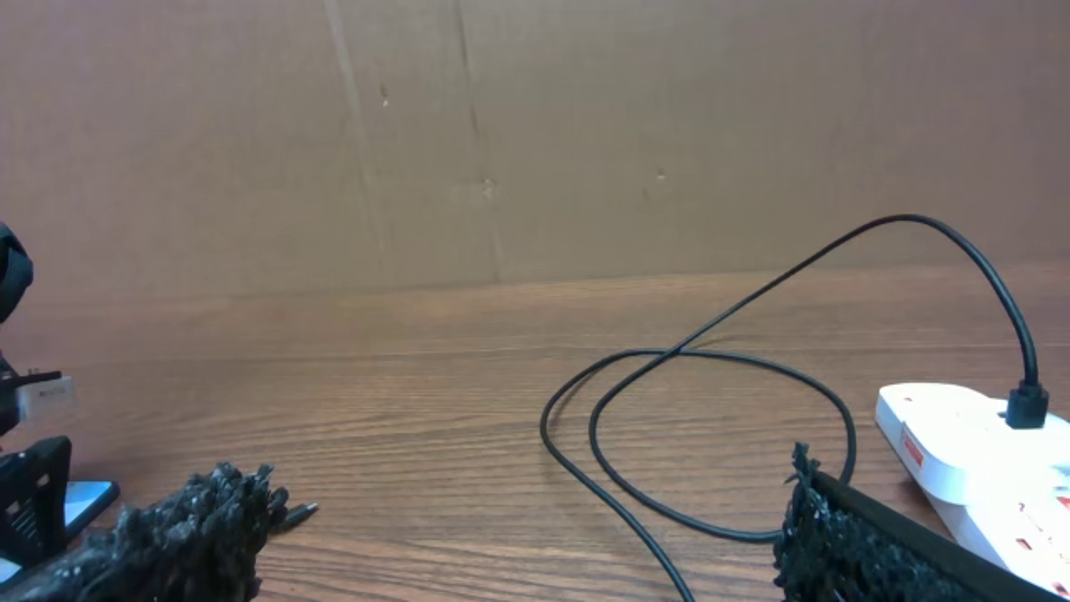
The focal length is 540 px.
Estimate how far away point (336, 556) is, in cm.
32.1
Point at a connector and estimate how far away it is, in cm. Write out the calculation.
Pixel: (1027, 403)
Opposite edges: (1024, 427), (1029, 385)
Span in pixels = √((1029 − 1024)² + (427 − 385)²) = 42 px
Real span ≈ 2.1 cm
Distance from the camera = focal length × real span / span in pixels = 540 × 2.1 / 42 = 27.0 cm
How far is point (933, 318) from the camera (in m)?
0.466
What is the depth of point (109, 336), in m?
0.668
